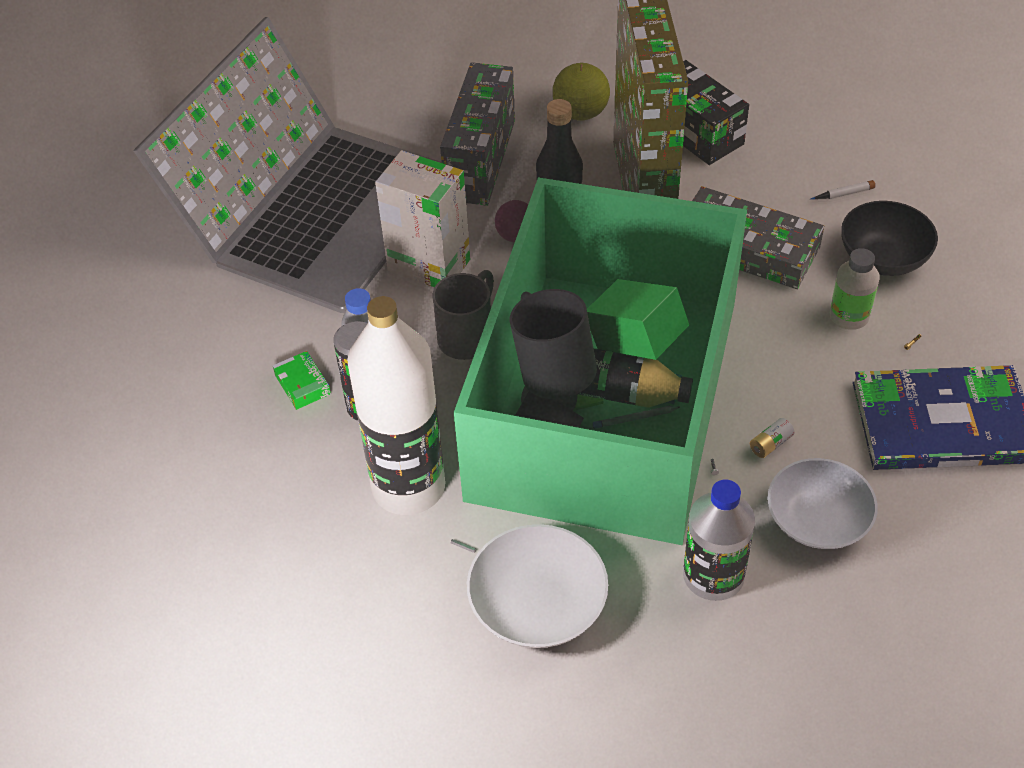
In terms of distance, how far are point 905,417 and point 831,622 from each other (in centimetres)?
29.2

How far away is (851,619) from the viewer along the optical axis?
1.549m

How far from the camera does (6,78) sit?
218.8cm

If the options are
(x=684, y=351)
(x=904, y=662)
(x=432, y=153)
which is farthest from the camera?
(x=432, y=153)

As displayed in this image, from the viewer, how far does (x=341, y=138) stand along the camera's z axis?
6.751ft

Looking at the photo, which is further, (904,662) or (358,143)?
(358,143)

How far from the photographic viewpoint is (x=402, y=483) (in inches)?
63.14

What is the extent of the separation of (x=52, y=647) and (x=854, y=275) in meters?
1.037

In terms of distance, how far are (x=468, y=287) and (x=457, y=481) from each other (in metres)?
0.263

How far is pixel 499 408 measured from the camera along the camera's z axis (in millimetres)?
1728

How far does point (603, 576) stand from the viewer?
1.551 metres

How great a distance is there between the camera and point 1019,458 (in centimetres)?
166.5

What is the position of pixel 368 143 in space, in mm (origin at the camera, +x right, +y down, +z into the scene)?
(-207, -347, 2049)

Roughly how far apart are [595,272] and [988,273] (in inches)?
20.39

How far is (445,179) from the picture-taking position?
1776 millimetres

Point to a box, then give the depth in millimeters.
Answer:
[637,318], 1603 millimeters

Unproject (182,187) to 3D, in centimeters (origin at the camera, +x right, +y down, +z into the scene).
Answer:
(-43.2, -25.7, 186.0)

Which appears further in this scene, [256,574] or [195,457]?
[195,457]
